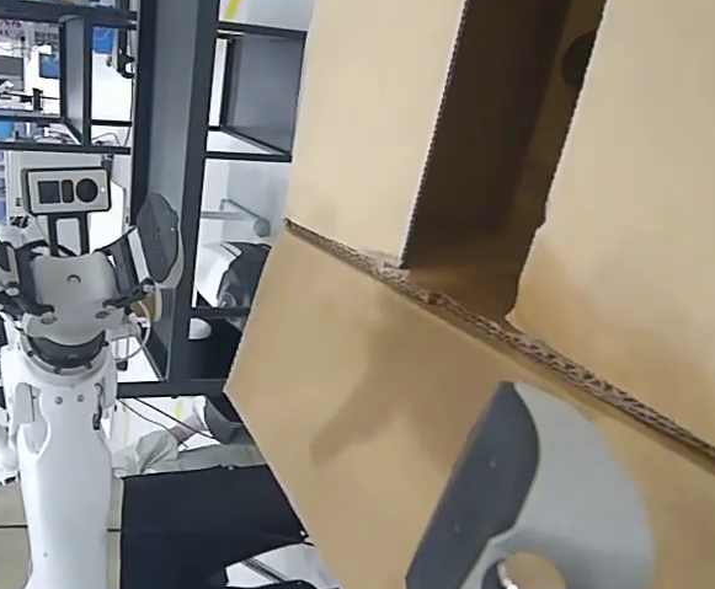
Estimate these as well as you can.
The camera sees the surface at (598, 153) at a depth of twenty-one centimetres.
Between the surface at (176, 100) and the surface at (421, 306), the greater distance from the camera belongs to the surface at (176, 100).
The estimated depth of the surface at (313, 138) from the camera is thirty-six centimetres.
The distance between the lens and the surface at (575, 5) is thirty-eight centimetres.
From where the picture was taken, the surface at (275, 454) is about thirty-three centimetres away.
